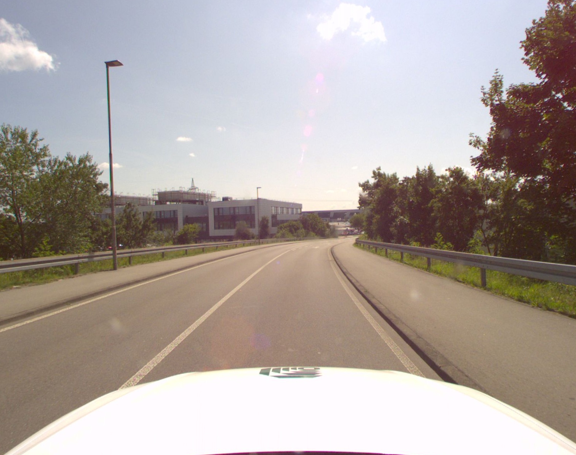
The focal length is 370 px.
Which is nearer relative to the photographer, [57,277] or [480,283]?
[480,283]

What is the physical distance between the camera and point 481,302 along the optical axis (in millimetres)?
6839

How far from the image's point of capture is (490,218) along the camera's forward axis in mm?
20457

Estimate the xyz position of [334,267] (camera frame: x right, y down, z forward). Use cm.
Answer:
(194, 170, 1567)

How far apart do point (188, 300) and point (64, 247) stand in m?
10.7

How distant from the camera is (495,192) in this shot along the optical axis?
20968 millimetres

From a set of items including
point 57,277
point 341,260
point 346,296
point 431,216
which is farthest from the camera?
point 431,216

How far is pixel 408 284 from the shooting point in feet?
31.4

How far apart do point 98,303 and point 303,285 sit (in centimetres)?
520

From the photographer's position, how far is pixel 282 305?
759cm

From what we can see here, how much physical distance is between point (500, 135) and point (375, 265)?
649 centimetres

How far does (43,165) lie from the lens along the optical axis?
51.0 feet

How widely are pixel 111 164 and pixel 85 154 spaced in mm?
3775

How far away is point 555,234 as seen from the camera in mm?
12359

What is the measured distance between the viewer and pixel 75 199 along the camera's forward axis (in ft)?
54.7

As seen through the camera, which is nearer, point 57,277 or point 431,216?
point 57,277

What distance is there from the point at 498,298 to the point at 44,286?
36.7ft

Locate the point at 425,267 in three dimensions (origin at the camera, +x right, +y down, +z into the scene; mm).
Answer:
(4664, 1360, 12677)

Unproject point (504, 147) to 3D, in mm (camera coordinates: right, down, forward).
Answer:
(7464, -2722, 12847)

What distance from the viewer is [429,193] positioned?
2357 centimetres

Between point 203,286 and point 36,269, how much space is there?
5.74 m

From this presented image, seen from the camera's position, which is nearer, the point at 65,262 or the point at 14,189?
the point at 65,262

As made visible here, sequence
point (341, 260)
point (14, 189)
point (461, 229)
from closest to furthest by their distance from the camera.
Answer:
point (14, 189)
point (341, 260)
point (461, 229)
